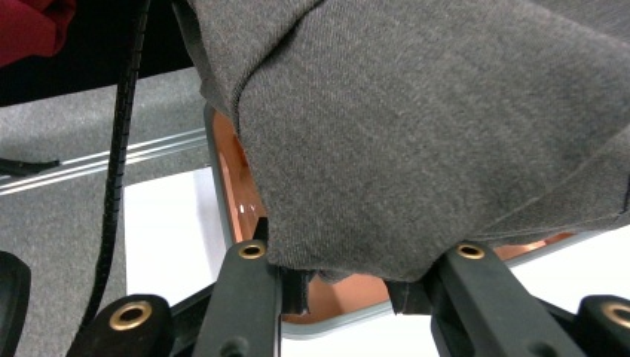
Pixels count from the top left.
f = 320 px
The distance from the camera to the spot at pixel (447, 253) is 72 mm.
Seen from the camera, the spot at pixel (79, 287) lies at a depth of 855 mm.
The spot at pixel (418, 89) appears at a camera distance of 69 mm.
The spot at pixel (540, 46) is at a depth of 66 mm.
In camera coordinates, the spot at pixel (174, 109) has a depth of 1237 mm.
